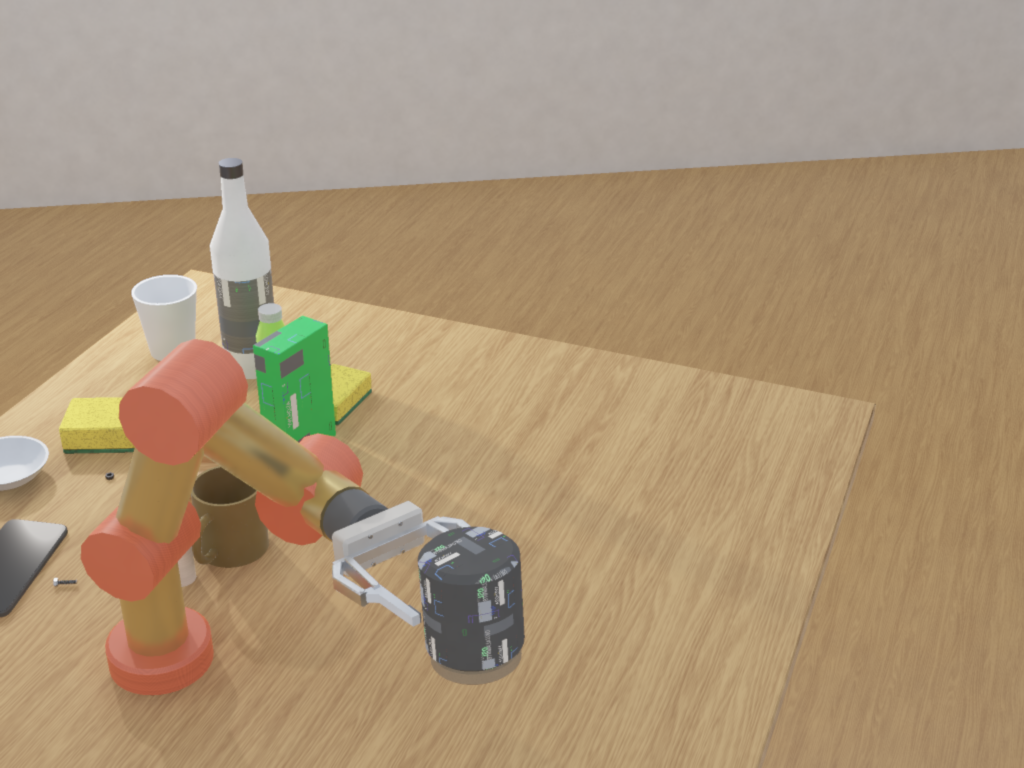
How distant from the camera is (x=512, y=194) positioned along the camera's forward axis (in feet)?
14.755

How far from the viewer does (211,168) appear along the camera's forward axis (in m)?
4.430

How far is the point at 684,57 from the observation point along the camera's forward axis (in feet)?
14.707

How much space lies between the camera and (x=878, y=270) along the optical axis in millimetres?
4049

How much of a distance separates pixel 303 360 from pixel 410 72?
2.824 meters

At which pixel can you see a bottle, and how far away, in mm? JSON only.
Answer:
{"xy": [239, 268], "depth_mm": 1841}

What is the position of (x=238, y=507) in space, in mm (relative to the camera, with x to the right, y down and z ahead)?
(-299, 135, 1544)

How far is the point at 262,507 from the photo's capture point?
1.428 meters

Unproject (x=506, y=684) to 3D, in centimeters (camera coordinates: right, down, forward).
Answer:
(-0.6, 30.3, 142.5)

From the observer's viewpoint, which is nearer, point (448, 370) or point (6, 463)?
point (6, 463)

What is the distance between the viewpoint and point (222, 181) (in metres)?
1.808

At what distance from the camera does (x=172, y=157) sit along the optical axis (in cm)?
439.1

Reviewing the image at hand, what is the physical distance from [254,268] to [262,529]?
1.357 ft

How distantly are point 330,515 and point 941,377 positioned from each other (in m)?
2.511

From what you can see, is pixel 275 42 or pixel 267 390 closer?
pixel 267 390

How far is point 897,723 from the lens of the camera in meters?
2.524

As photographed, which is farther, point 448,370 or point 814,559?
point 448,370

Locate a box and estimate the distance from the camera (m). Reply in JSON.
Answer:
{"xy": [296, 379], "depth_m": 1.704}

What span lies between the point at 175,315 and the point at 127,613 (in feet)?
2.070
